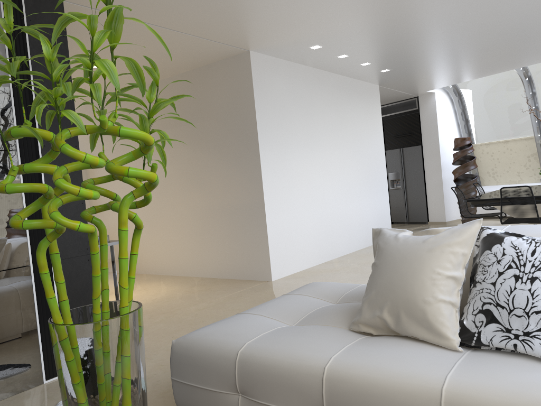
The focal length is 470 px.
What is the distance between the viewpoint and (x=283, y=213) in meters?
6.20

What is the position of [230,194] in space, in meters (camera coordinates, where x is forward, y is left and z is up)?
(6.22, 0.53, 0.11)

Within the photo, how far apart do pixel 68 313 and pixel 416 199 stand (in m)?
10.5

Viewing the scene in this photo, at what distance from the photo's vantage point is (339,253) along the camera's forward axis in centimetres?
731

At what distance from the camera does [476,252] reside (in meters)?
2.08

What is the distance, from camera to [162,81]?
6845 mm

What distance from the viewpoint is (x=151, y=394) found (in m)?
2.86

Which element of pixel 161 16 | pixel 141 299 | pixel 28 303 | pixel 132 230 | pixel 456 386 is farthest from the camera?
pixel 132 230

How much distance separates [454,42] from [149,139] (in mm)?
6368

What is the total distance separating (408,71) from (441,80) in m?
1.38

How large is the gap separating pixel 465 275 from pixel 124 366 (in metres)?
1.64

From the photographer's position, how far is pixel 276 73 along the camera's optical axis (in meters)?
6.24

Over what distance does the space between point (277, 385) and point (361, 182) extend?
6.36 meters

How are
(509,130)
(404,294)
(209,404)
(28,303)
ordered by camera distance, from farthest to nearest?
(509,130) → (28,303) → (209,404) → (404,294)

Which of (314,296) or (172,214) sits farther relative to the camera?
(172,214)

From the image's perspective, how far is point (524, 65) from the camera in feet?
27.2

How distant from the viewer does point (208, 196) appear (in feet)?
21.3

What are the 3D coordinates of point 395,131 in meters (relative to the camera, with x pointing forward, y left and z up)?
(11.11, -2.98, 1.69)

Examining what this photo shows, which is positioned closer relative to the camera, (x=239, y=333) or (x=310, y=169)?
(x=239, y=333)

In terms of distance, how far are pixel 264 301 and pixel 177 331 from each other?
1.10m

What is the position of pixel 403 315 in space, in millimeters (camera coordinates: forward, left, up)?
(1976, -563, -476)

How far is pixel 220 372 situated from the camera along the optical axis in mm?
2167

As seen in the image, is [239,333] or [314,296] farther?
[314,296]
